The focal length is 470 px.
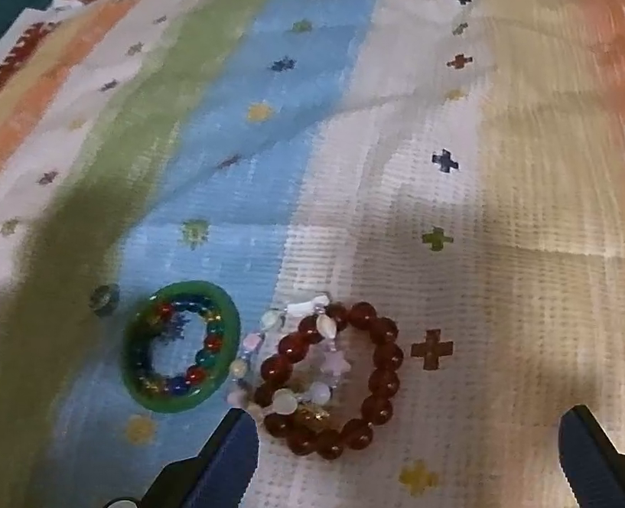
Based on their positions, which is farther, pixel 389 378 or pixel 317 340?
pixel 317 340

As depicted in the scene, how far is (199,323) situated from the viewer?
244mm

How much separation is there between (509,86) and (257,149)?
0.585 feet

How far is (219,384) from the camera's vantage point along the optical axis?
22.0 centimetres

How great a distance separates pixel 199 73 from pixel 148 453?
0.307 metres

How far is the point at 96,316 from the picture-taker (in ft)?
0.868

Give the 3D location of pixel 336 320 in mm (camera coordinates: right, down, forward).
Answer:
(11, 31, 220)

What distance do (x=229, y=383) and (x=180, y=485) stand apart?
140 millimetres

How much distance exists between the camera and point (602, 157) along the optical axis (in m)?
0.245

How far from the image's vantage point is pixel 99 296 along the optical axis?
272 millimetres

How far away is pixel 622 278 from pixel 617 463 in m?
0.169

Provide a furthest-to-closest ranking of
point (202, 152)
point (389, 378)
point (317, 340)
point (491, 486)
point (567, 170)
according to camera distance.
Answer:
point (202, 152) > point (567, 170) > point (317, 340) > point (389, 378) > point (491, 486)

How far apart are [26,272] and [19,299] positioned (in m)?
0.022

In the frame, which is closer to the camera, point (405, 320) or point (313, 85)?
point (405, 320)

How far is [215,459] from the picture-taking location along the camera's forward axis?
89mm

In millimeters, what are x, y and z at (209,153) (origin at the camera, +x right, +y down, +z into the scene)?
(-73, -70, 319)

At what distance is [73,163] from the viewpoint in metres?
0.359

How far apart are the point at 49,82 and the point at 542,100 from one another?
522 millimetres

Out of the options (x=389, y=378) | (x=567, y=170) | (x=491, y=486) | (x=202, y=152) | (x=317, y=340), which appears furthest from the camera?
(x=202, y=152)

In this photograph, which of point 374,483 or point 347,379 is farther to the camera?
point 347,379

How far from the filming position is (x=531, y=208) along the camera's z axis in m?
0.233

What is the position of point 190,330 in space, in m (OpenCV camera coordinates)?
(-0.066, 0.039, 0.243)

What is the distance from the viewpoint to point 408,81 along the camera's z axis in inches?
12.60
